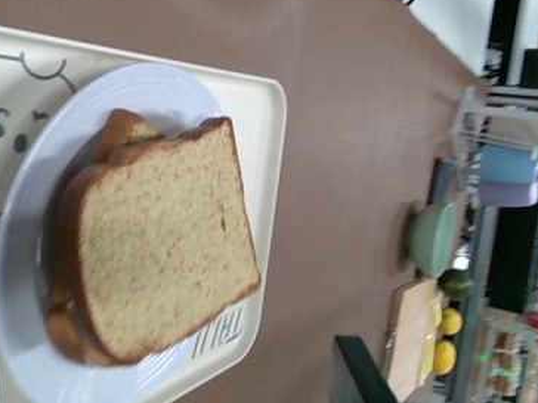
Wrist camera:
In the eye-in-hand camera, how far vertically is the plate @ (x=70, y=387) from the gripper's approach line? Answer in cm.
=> down 9.0 cm
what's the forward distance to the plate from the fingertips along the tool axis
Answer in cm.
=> ~15.9 cm
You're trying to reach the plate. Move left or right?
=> left
